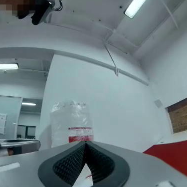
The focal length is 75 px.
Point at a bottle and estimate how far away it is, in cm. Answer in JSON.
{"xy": [70, 123], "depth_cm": 35.9}
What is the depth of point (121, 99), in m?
0.965
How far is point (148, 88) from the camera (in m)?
1.575
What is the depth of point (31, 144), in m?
0.158
